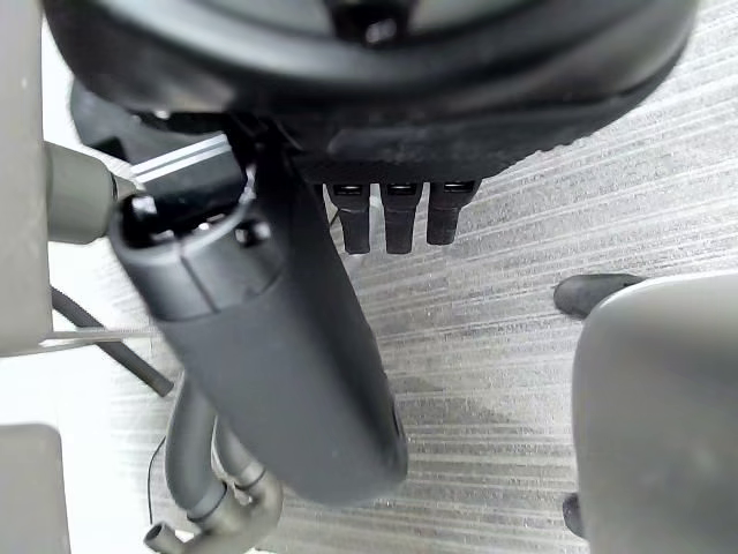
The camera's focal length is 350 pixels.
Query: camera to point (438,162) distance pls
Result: 3.4 inches
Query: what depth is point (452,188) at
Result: 4.8 inches
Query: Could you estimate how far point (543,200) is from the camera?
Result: 21.9 inches
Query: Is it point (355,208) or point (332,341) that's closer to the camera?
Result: point (332,341)
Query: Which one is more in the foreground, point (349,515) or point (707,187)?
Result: point (707,187)
